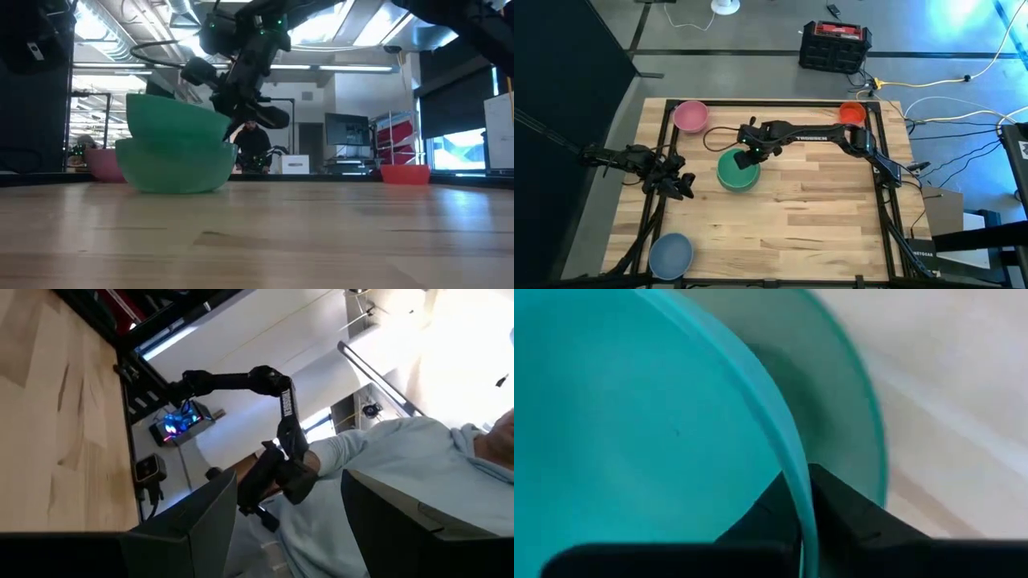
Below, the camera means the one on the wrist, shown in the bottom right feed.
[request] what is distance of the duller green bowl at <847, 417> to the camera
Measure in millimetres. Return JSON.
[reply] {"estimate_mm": 167}
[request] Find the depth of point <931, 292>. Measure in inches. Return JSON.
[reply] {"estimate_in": 5.6}
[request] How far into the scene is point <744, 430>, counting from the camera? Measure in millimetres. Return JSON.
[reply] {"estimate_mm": 115}
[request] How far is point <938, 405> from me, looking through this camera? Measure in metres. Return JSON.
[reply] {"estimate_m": 0.152}
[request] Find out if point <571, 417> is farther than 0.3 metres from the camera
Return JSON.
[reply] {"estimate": false}
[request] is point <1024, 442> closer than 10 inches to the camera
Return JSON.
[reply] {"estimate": true}
